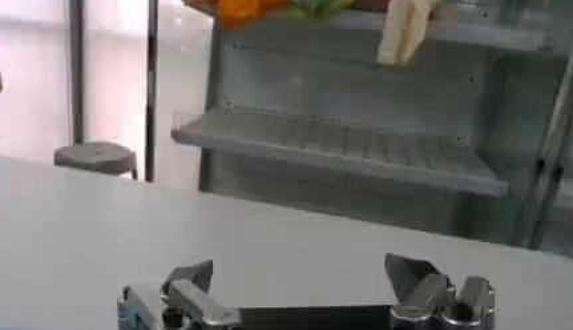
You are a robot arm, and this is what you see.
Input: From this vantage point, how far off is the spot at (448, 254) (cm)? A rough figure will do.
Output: Roughly 56 cm
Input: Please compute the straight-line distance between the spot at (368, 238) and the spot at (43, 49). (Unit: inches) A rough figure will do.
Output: Roughly 74 in
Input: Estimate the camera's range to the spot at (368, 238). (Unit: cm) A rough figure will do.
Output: Roughly 58 cm
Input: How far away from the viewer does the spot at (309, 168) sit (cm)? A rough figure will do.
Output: Roughly 155 cm
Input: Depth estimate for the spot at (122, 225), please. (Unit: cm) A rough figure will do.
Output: Roughly 54 cm
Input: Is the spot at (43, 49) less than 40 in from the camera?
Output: No
